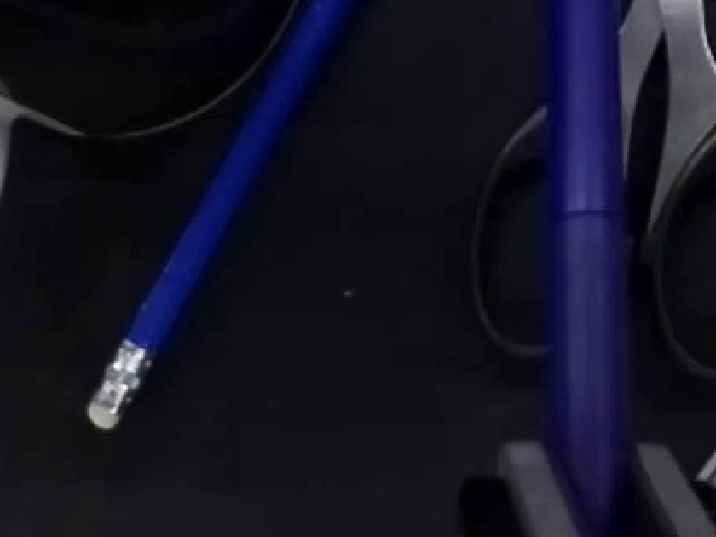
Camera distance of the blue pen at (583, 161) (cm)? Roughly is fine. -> 17 cm
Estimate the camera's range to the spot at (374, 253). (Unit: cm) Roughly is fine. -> 23 cm
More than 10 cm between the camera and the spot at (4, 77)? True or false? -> true
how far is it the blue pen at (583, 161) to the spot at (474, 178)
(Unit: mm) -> 57 mm
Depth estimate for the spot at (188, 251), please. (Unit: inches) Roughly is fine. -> 9 in
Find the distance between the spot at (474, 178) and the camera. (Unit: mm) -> 229 mm
